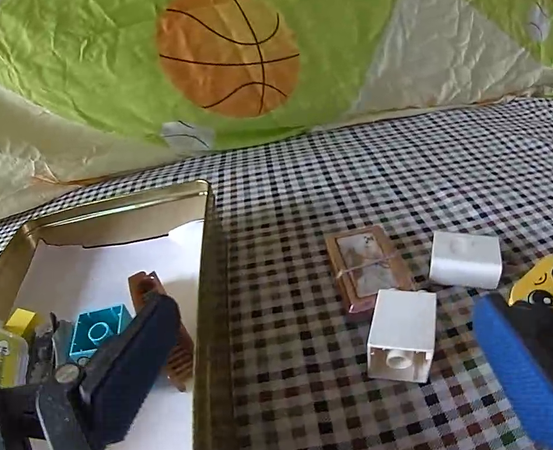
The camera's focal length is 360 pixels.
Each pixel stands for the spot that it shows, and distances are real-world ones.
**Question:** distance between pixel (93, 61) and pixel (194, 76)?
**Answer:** roughly 119 mm

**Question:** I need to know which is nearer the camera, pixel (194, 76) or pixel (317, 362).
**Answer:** Pixel (317, 362), I think.

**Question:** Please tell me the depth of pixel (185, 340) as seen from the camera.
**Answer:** Close to 189 mm.

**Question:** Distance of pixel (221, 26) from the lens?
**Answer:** 335 mm or so.

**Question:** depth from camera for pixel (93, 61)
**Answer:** Approximately 325 mm.

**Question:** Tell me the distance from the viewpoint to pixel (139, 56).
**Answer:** Maybe 334 mm.

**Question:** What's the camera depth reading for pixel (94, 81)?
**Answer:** The depth is 339 mm.

